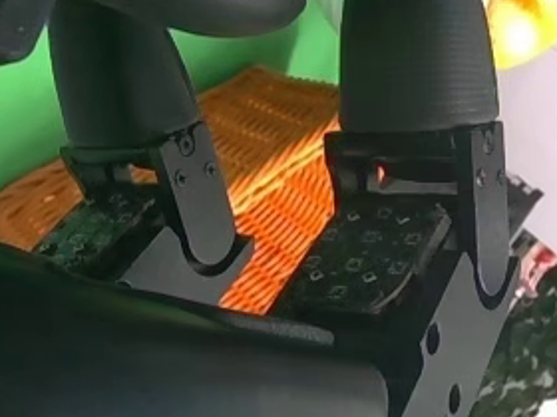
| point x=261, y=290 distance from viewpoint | 53.8 centimetres |
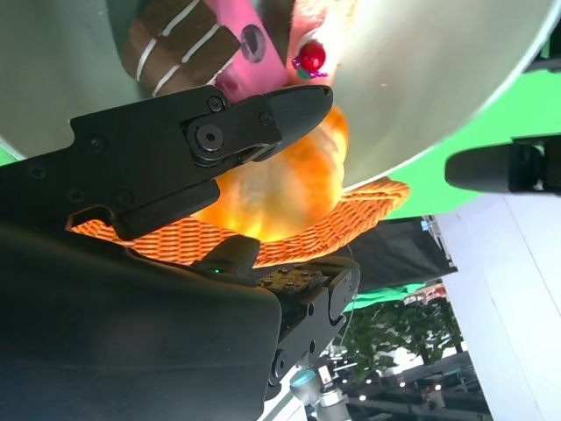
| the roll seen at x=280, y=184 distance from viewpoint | 14.7 centimetres |
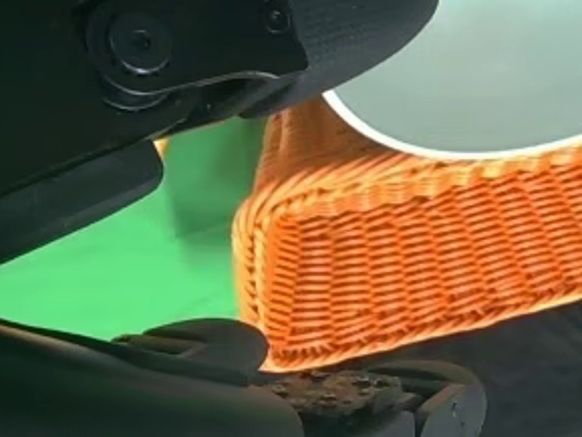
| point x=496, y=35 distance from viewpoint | 30.3 centimetres |
